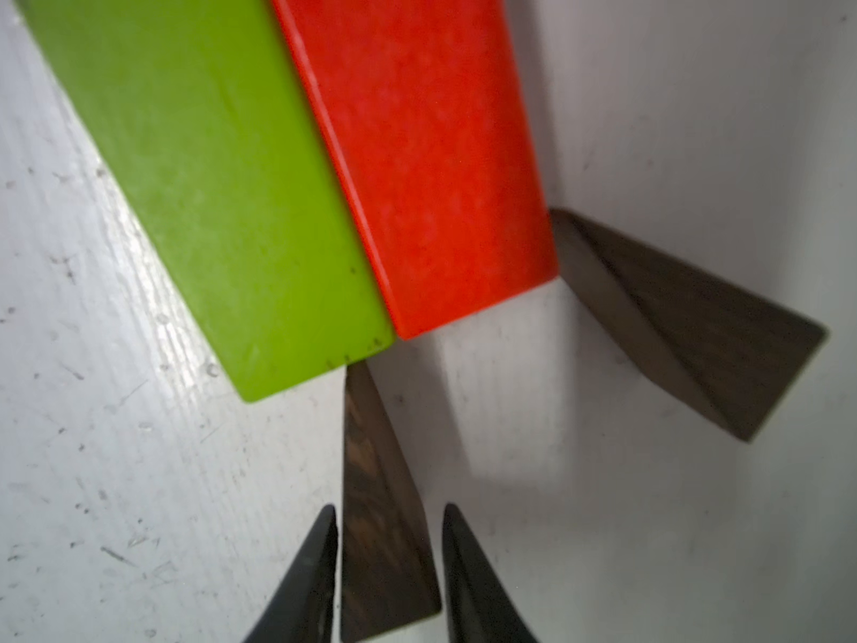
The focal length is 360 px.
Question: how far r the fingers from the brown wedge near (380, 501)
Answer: 28 mm

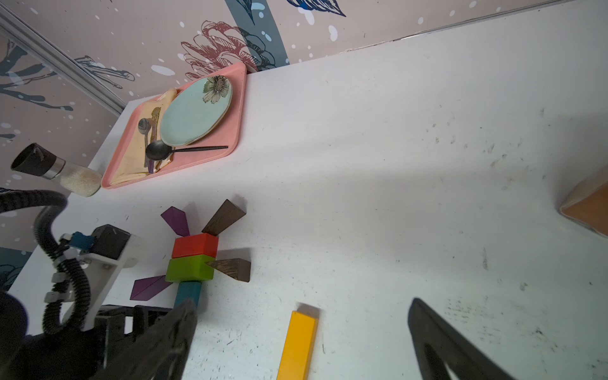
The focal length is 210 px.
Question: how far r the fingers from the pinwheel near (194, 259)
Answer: 267 mm

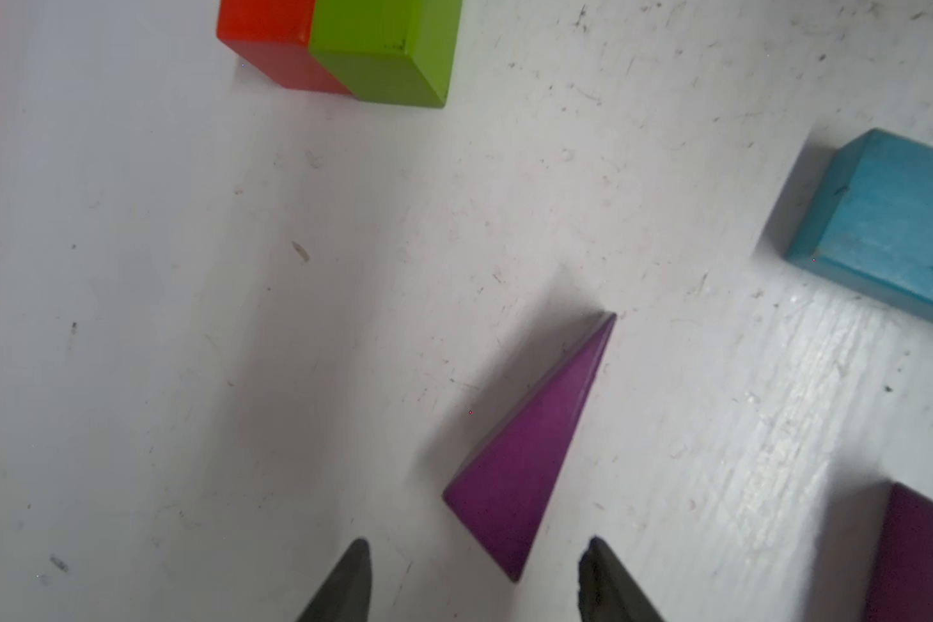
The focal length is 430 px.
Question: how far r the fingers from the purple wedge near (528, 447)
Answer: 25 mm

